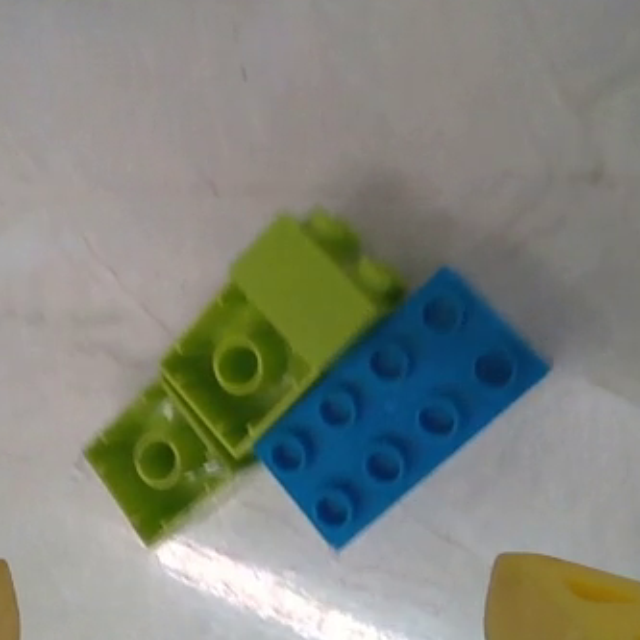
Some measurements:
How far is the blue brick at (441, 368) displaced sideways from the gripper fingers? To line the gripper up with the blue brick at (441, 368), it needs to move 4.3 cm to the right.
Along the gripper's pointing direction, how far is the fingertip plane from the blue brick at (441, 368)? Counting only the direction the gripper points, the blue brick at (441, 368) is ahead of the jaw tips by 7.5 cm.
